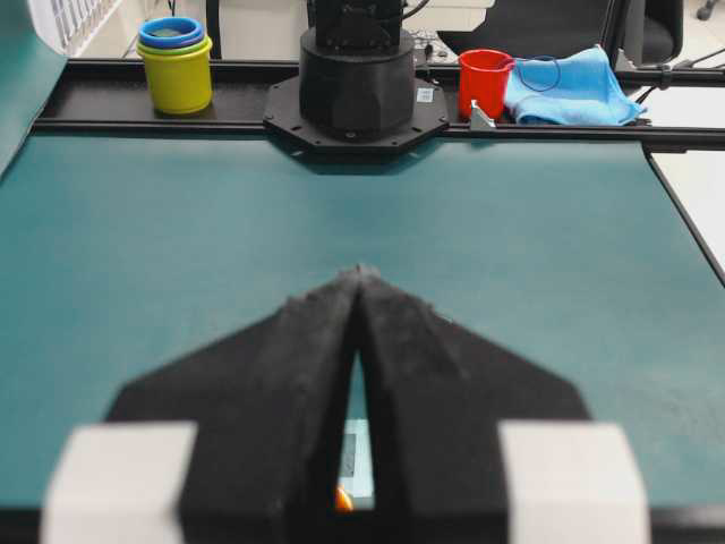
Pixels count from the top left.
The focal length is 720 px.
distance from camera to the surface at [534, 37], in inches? about 64.2in
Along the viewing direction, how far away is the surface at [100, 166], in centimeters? about 79.9cm
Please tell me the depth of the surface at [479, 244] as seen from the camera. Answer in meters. about 0.672m
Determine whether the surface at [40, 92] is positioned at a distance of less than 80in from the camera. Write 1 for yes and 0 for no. 1
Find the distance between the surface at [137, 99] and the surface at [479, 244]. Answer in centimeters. about 50.9cm
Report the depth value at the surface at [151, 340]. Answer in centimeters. about 54.4cm
